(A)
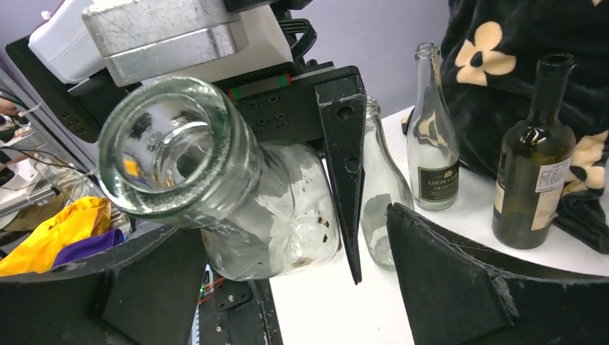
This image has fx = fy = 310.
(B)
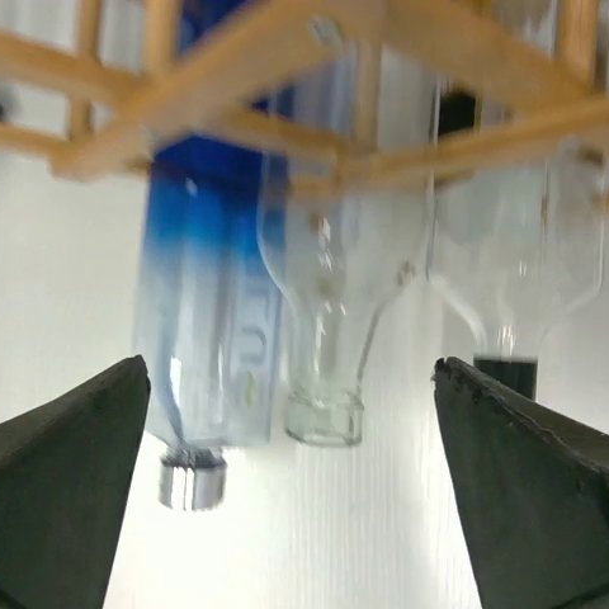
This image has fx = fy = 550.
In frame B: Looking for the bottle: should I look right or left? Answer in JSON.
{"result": "left"}

